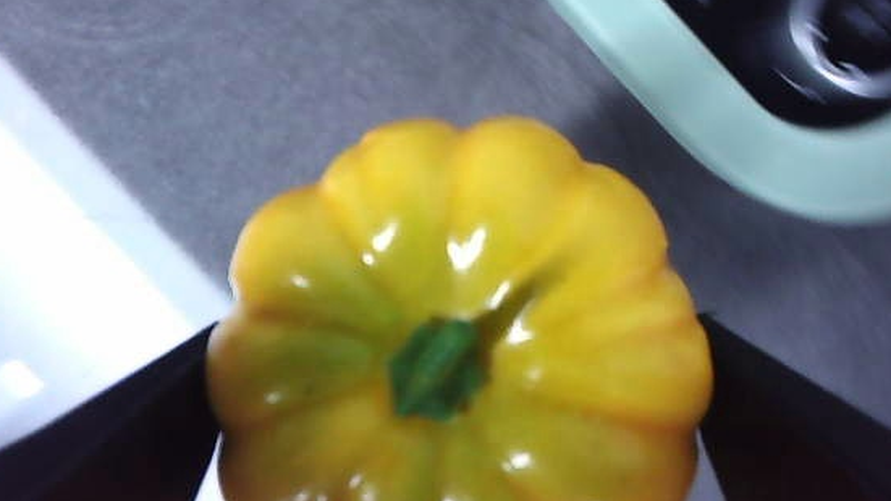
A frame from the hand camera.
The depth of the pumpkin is 91 mm.
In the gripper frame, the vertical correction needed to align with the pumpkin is 20 mm up.
